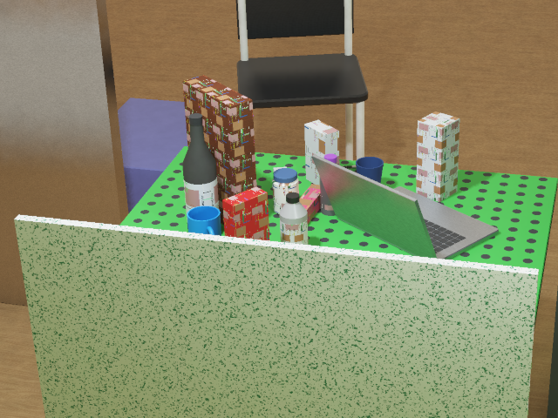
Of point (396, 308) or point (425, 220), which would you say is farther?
point (425, 220)

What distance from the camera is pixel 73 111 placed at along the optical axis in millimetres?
3384

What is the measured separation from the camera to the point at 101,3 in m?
3.239

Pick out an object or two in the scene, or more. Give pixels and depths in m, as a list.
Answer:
- jar [283, 185]: 2.805 m
- bottle [199, 169]: 2.659 m

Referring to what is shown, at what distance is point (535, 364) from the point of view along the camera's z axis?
3391mm

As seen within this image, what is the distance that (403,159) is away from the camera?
15.162 ft

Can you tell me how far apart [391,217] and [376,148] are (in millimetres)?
2135

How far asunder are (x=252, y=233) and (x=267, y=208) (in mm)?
63

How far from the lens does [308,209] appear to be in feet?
9.164

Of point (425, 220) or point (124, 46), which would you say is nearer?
point (425, 220)

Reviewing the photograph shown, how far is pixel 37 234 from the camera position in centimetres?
234.6

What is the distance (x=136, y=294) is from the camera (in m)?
2.348

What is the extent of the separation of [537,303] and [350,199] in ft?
1.604

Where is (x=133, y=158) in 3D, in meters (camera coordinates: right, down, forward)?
(-0.503, -0.177, 4.133)

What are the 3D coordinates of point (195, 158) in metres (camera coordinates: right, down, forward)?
(-0.185, -0.114, 2.657)

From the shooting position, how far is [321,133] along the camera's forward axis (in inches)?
114.05

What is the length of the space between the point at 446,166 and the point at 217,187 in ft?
1.841

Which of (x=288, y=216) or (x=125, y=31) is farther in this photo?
(x=125, y=31)
